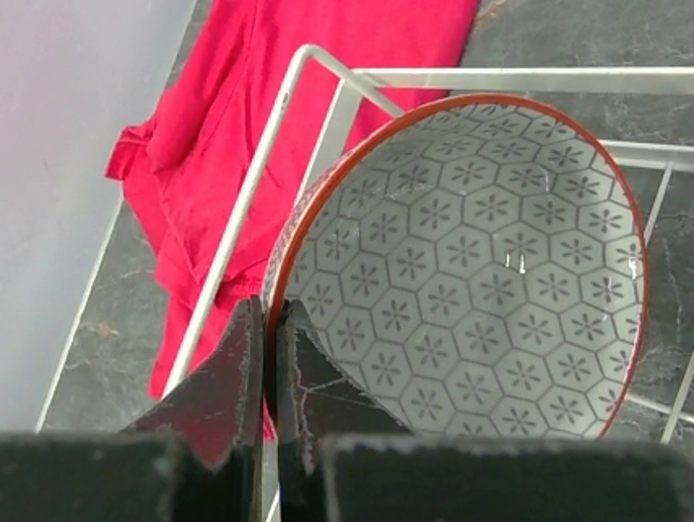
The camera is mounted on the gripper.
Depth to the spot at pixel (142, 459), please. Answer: 3.3 centimeters
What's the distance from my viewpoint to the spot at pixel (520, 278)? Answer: 19.4 centimeters
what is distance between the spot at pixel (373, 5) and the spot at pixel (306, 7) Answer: 6.5 centimeters
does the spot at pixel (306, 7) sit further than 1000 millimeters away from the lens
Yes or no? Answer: no
